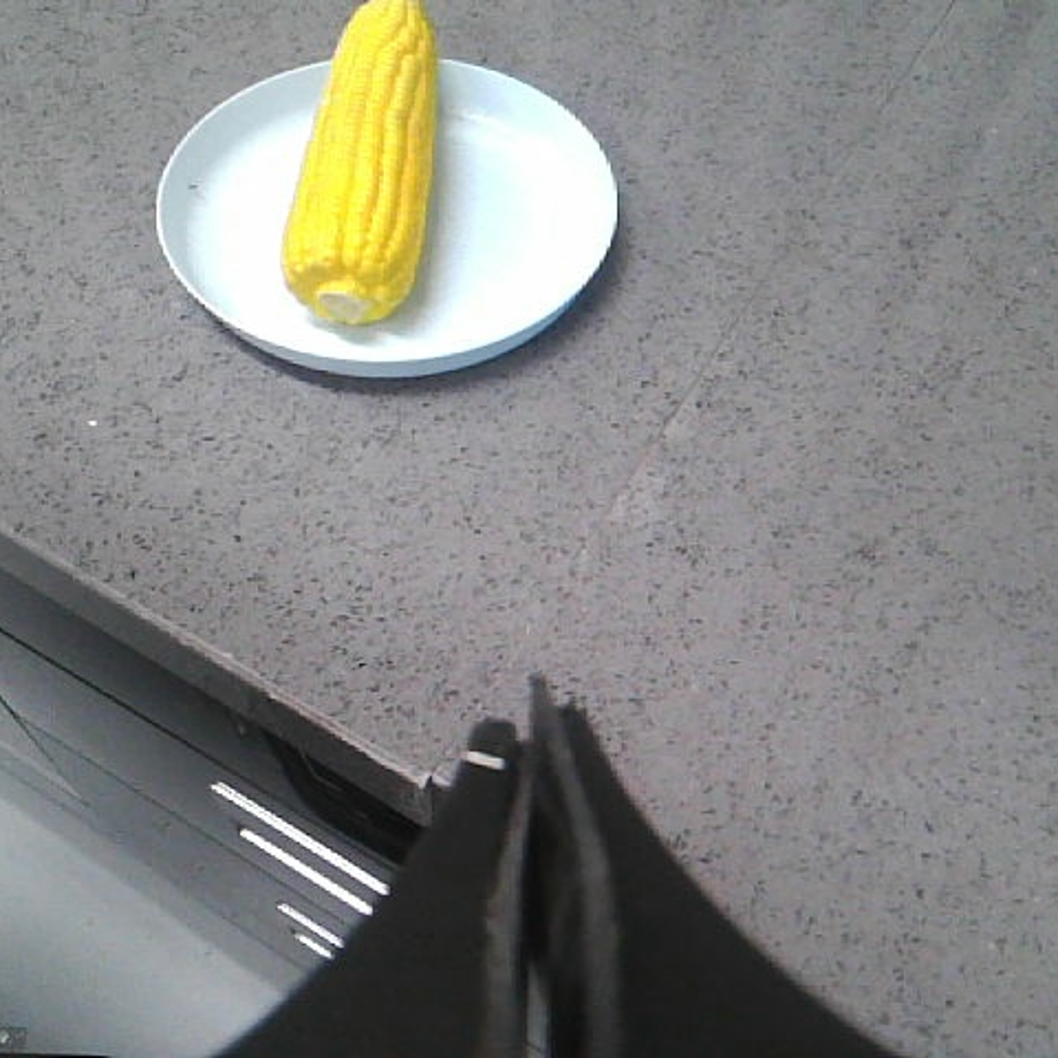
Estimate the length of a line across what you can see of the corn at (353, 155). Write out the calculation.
True size ≈ 4.8 cm
Opposite edges: (306, 145), (431, 173)
Size in the image = √((431 − 306)² + (173 − 145)²) = 128 px
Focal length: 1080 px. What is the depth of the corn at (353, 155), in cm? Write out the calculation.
Distance from the camera = focal length × true size / size in the image = 1080 × 4.8 / 128 = 40.5 cm
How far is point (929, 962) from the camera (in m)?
0.299
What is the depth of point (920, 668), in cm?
34.9
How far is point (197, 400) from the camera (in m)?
0.401
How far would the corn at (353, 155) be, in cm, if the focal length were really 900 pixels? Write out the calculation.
Distance from the camera = focal length × true size / size in the image = 900 × 4.8 / 128 = 33.8 cm
